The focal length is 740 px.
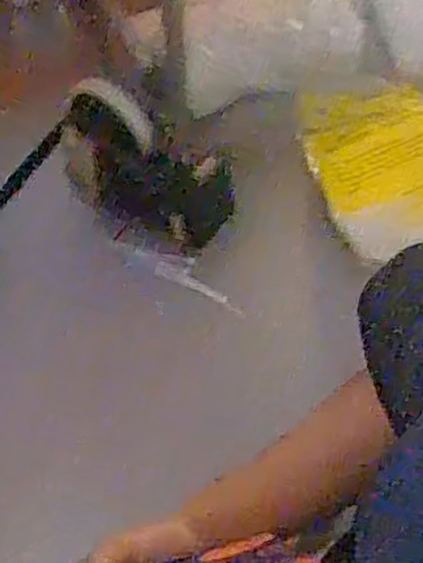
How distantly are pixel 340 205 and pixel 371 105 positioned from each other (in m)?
0.15

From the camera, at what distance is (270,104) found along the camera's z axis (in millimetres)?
748

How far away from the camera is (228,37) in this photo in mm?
710

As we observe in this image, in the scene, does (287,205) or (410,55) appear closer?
(287,205)

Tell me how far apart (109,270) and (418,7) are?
40.4 centimetres

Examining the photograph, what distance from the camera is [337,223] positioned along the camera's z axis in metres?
0.66

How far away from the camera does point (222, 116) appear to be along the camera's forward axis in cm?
72.2

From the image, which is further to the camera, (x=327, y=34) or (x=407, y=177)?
(x=327, y=34)

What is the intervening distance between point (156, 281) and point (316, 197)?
0.16 metres

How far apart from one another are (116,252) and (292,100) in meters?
0.24

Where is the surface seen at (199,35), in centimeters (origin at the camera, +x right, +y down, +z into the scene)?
(-1.1, -22.7, 70.1)

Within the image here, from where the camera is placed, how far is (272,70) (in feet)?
2.41

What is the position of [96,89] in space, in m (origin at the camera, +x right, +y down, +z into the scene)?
(-0.099, -0.165, 0.652)

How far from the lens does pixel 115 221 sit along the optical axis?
67.0cm

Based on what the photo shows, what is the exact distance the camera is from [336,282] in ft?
2.17

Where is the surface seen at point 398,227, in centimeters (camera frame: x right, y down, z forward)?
(16.5, -4.7, 65.2)

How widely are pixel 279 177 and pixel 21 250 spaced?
0.802 ft

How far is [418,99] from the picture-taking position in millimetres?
777

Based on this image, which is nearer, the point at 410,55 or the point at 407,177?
the point at 407,177

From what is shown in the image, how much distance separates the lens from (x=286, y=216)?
670 millimetres

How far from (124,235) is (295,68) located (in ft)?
0.80
